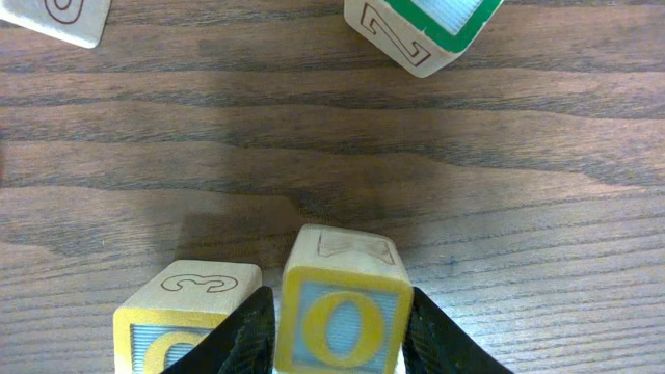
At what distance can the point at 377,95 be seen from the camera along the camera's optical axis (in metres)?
0.100

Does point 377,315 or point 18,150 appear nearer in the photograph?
point 377,315

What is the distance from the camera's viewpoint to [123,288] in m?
0.110

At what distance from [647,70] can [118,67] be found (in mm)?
157

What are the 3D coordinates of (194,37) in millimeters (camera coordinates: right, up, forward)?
(-41, 44, 98)

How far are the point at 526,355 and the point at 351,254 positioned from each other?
0.252ft

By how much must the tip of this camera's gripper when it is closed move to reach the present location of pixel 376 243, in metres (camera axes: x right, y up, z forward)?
(0.013, 0.017, 0.004)

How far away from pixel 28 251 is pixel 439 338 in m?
0.127

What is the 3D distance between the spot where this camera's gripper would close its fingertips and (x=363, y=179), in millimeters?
39

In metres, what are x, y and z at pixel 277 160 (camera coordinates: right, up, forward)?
(-0.017, 0.008, 0.103)

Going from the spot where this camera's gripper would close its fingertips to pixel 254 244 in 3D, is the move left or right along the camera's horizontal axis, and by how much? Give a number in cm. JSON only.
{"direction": "left", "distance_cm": 2.5}

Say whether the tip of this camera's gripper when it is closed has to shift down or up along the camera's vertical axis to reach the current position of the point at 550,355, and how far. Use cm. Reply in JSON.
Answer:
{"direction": "down", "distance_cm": 2.4}

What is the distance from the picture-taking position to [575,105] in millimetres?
101

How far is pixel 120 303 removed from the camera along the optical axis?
0.111 metres

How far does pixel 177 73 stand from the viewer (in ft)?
0.325

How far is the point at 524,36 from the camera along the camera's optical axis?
0.321 ft

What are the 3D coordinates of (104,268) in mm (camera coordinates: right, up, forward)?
(-75, -26, 109)

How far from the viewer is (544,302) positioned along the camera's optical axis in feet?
0.364

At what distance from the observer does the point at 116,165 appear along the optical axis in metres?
0.103

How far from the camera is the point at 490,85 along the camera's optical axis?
0.328 ft

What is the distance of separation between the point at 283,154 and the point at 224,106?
0.022 meters

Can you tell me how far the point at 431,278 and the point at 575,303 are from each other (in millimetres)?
49

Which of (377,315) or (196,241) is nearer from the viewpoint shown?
(377,315)

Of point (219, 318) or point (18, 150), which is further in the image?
point (18, 150)

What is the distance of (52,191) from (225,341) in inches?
3.30
